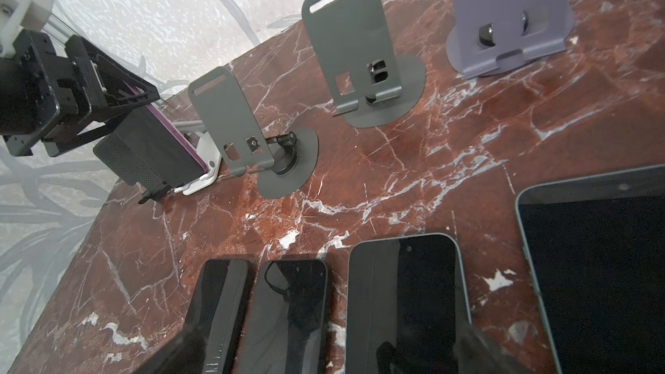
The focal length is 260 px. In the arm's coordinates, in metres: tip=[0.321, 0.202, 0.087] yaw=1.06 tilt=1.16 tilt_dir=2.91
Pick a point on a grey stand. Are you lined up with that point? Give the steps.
Grey stand: pixel (345, 22)
Spot straight below the gripper: (391, 351)
Error right in the picture ≈ 0.025 m, ignoring height (the point only appears left of the landing spot because of the viewpoint)
Error up in the picture ≈ 0.185 m
Picture right, in the arm's axes = (cos(yaw), sin(yaw)) = (cos(1.06), sin(1.06)) = (0.489, 0.872)
Picture up, in the arm's axes = (-sin(yaw), cos(yaw)) = (-0.872, 0.489)
Move = error right × picture right + error up × picture up = 0.025 × (0.489, 0.872) + 0.185 × (-0.872, 0.489) = (-0.149, 0.112) m
Target = tip + move = (0.321, 0.202) + (-0.149, 0.112) = (0.172, 0.314) m
Distance to move = √((-0.149)² + 0.112²) = 0.186 m
Lined up (within 0.02 m)? 0.186 ≥ 0.02, so no
